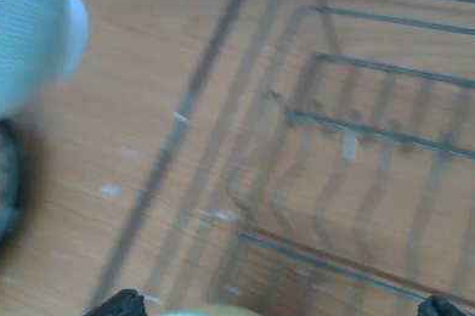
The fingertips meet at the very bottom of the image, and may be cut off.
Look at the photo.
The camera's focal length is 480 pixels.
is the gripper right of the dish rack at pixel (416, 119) No
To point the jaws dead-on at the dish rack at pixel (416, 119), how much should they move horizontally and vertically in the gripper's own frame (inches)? It's 4.1 in to the right and 3.1 in down.
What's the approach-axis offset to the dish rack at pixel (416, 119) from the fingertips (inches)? 10.7 in more.
